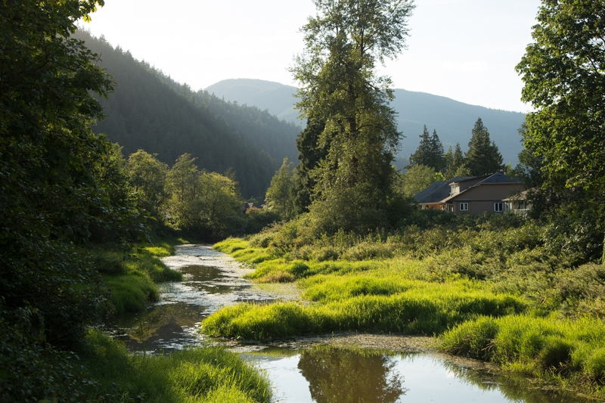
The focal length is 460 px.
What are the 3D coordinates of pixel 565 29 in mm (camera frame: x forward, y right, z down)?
(16484, 9467, -6212)

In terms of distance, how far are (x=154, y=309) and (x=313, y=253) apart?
519 inches

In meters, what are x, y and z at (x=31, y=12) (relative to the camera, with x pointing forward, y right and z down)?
(5.52, -3.27, -2.28)

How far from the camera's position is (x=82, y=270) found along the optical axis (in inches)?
242

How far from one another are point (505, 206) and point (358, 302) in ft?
189

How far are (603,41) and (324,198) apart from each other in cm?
2209

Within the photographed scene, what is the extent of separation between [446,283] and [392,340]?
5.73 m

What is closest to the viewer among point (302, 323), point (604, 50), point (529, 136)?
point (302, 323)

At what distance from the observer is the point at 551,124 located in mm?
16672

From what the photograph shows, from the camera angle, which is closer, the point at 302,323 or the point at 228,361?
the point at 228,361

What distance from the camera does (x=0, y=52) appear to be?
5.39 metres

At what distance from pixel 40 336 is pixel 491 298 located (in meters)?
12.0

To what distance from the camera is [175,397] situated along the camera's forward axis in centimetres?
666

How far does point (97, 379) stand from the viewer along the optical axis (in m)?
6.48

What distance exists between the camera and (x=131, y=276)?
672 inches

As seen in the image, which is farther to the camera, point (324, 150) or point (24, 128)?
point (324, 150)

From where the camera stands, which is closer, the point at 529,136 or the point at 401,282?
the point at 401,282

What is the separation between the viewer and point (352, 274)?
1967 centimetres

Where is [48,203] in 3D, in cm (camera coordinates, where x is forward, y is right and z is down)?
(529, -294, 2)

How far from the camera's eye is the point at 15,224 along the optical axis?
481 cm

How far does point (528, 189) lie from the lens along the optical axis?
37625 millimetres

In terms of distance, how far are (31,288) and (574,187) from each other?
2694 centimetres

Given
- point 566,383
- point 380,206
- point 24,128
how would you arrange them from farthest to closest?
point 380,206
point 566,383
point 24,128
